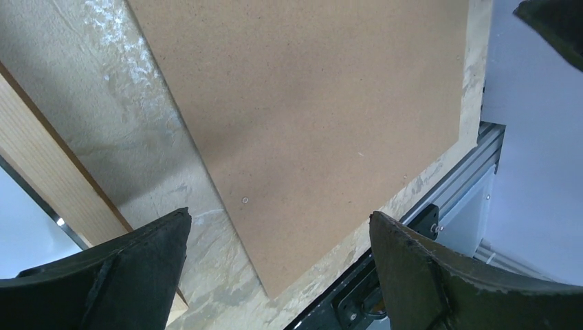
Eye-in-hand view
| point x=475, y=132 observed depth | 419mm |
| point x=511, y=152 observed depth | 491mm |
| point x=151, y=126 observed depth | 153mm |
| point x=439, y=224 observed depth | 443mm |
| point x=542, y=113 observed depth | 426mm |
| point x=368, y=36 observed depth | 227mm |
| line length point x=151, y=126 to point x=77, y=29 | 50mm |
